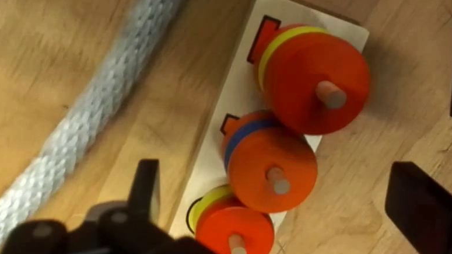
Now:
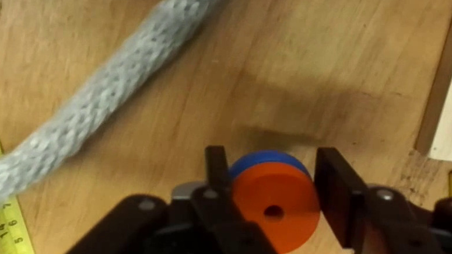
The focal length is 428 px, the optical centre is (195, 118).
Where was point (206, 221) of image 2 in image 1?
on the gripper
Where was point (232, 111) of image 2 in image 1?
out of view
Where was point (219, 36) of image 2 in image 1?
out of view
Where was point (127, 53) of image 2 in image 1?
out of view
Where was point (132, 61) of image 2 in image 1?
out of view
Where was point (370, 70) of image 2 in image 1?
out of view
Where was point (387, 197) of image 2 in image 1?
on the gripper
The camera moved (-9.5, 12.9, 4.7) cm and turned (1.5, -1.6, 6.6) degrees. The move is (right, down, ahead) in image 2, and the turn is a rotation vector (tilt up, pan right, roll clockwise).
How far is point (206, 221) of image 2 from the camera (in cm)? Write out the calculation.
In image 1: it moves with the camera, so can't triangulate
Depth by eye ~ 11.1 cm
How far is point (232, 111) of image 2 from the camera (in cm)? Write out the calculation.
In image 1: out of view, so can't triangulate
Depth by eye ~ 19.9 cm
